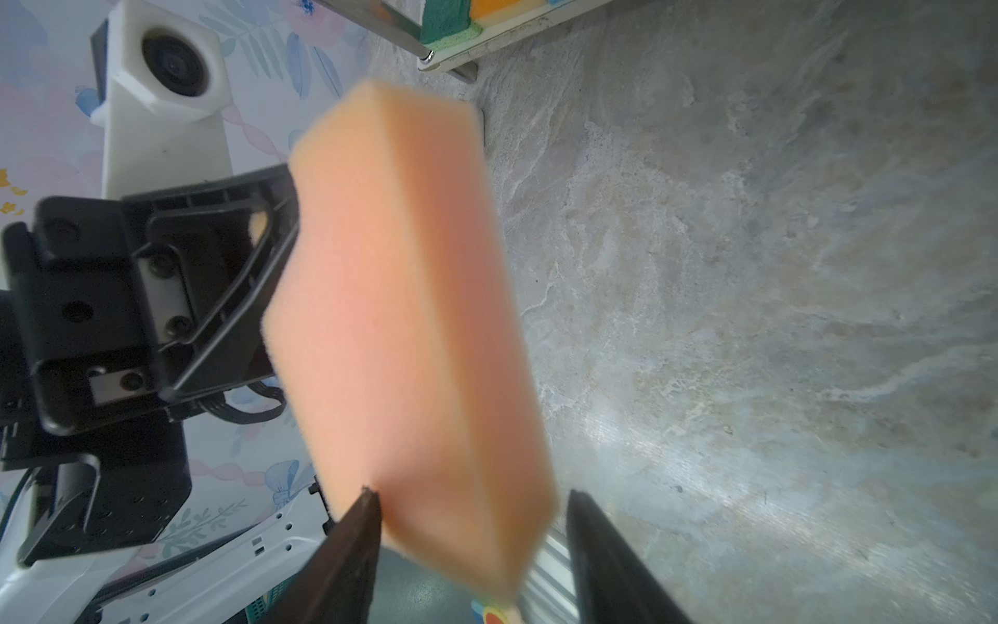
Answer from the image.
what's the in-plane offset to the sponge located at (448, 27) from the tool tip's line
Report lengths in mm.
=> left 17 millimeters, up 163 millimeters
If the hand keeps moving straight where it points, how far until the fingertips are level with the sponge located at (448, 27), in mm?
=> about 340 millimeters
